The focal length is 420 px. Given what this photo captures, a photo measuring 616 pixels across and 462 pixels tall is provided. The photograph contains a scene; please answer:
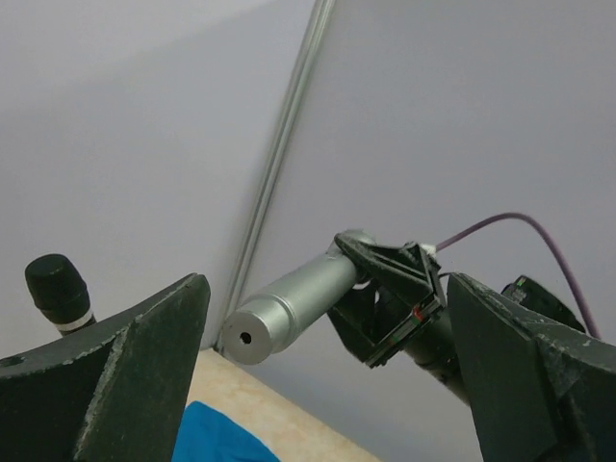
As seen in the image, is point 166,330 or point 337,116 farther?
point 337,116

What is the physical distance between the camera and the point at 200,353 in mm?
960

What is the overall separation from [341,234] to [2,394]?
0.863ft

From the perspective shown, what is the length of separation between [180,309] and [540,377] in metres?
0.094

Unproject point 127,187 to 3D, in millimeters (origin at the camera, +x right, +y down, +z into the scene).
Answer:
(-308, -75, 723)

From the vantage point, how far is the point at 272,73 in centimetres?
91.4

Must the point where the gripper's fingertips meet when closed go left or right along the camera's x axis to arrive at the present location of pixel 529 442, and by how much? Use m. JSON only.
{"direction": "right", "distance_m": 0.041}

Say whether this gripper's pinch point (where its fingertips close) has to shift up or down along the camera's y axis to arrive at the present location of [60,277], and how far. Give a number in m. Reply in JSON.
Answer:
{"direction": "down", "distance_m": 0.024}

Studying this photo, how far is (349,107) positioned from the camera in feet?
2.969

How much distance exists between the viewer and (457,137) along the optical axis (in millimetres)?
784

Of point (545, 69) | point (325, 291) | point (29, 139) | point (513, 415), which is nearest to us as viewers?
point (513, 415)

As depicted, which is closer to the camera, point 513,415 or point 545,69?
point 513,415

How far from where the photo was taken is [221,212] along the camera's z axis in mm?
928

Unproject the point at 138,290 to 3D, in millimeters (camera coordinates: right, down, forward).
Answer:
(-327, 114, 815)

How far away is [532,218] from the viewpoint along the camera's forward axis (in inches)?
27.87

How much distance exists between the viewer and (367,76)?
2.915 ft

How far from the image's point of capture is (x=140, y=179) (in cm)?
73.9

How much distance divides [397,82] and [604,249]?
0.496m

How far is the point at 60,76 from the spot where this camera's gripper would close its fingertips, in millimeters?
607

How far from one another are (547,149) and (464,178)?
14.7cm

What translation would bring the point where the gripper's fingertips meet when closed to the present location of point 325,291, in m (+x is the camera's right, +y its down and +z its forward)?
(0.004, 0.016, 0.095)

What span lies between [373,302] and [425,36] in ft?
2.291

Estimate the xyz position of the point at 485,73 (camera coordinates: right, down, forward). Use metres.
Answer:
(0.334, -0.296, 0.764)

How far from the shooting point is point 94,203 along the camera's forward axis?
2.252 feet

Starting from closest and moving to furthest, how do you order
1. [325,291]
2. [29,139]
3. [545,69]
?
[325,291], [29,139], [545,69]

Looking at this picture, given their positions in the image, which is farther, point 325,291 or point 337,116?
point 337,116
